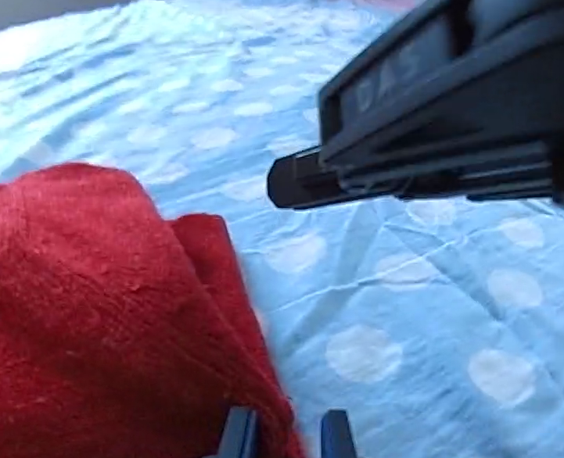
1. Find the distance between the blue dotted sheet at pixel column 458, row 316 and the camera.
0.214m
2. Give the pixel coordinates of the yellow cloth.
I can't answer that: there isn't a yellow cloth in the photo.
